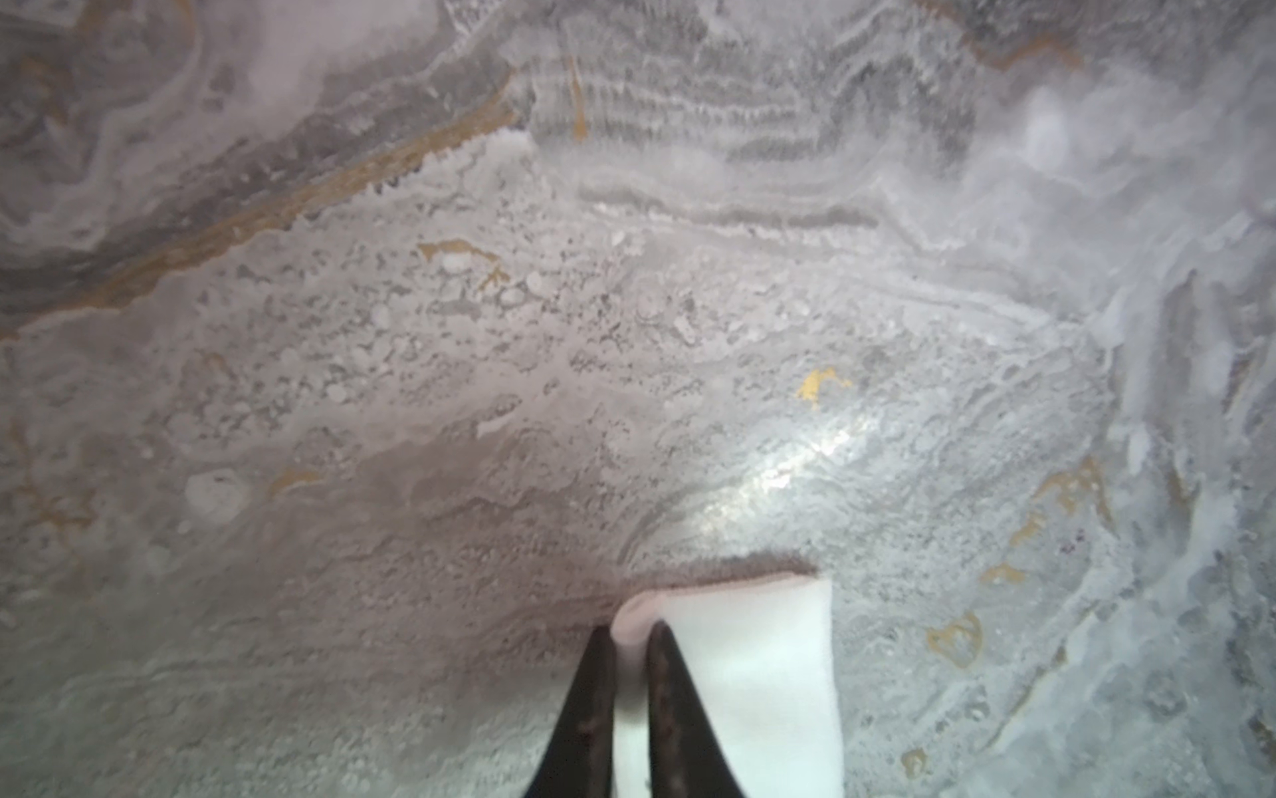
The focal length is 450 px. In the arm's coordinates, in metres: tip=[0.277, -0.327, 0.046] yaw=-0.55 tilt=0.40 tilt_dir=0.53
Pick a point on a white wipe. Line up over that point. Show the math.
White wipe: at (751, 630)
Going straight down, the gripper lands at: (629, 632)
Offset right in the image ≈ 0.026 m
Offset up in the image ≈ 0.001 m
Image right, in the arm's axes = (cos(yaw), sin(yaw)) = (cos(-0.55), sin(-0.55)) = (0.853, -0.523)
Image up, in the arm's axes = (-sin(yaw), cos(yaw)) = (0.523, 0.853)
Move = offset right × image right + offset up × image up = 0.026 × (0.853, -0.523) + 0.001 × (0.523, 0.853) = (0.023, -0.013) m
New position = tip + move = (0.277, -0.327) + (0.023, -0.013) = (0.300, -0.340) m
Distance to move = √(0.023² + (-0.013)²) = 0.026 m
Lined up to begin with (within 0.02 m)? 0.026 ≥ 0.02, so no
